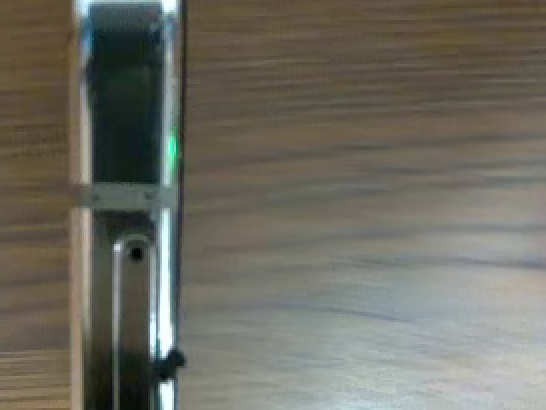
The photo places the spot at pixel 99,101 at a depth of 63 mm.
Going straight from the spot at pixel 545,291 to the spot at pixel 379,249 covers 38 mm.
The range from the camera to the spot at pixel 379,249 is 129 mm.
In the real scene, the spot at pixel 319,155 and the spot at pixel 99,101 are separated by 63 mm, point to point.
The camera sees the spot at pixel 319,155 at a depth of 120 mm.
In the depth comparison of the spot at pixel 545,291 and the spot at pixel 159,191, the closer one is the spot at pixel 159,191.
